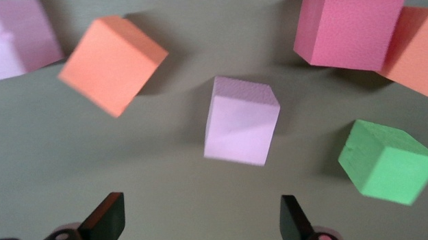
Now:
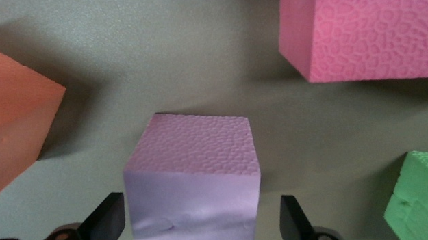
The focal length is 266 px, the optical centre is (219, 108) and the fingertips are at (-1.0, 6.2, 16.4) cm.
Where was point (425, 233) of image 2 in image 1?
[357, 163]
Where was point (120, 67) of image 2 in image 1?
[201, 46]
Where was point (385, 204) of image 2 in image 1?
[340, 152]
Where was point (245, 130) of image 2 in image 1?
[269, 90]
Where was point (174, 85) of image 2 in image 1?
[230, 61]
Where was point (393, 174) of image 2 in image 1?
[346, 132]
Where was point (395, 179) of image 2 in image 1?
[347, 136]
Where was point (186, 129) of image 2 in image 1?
[237, 85]
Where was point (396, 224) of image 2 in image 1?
[343, 162]
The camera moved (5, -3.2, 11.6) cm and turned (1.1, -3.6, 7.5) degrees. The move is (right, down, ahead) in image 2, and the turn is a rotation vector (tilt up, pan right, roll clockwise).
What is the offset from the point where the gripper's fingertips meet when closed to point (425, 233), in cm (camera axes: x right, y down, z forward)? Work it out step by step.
In image 1: (357, 163)
Lens distortion: small
Corrected for the turn = (357, 163) rotated by (-1.1, 3.6, -7.5) degrees = (386, 150)
Disparity in y = 150 - 233 = -83 px
Pixels from centre = 150 - 108 = 42 px
Depth = (focal length × move down - pixels from centre × move ahead) / disparity = (266 × (-3.2) - 42 × 11.6) / (-83) = (-851.2 - 487.2) / (-83) = -1338.4 / (-83) = 16.1 cm
Right of the camera ≈ 12.6 cm
Down from the camera ≈ 7.7 cm
From the fingertips = (right, down, depth) - fingertips = (12.6, 7.7, 16.1) - (-1.0, 6.2, 16.4) = (13.6, 1.5, -0.3) cm
Would closing now pinch that exact spot? no
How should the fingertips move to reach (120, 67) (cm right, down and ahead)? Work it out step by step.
In image 1: (201, 46)
Lens distortion: small
Corrected for the turn = (201, 46) rotated by (-1.1, 3.6, -7.5) degrees = (210, 53)
Disparity in x = 210 - 120 = 90 px
Pixels from centre = 210 - 219 = -9 px
Depth = (focal length × move right - pixels from centre × move ahead) / disparity = (266 × 5 - (-9) × 11.6) / 90 = (1330 - (-104.4)) / 90 = 1434.4 / 90 = 15.9 cm
Right of the camera = (x - centre x) × depth / focal length = (120 - 219) × 15.9 / 266 = -5.9 cm
Down from the camera = (y - centre y) × depth / focal length = (67 - 108) × 15.9 / 266 = -2.5 cm
From the fingertips = (right, down, depth) - fingertips = (-5.9, -2.5, 15.9) - (-1.0, 6.2, 16.4) = (-4.9, -8.7, -0.5) cm
Would closing now pinch that exact spot? no
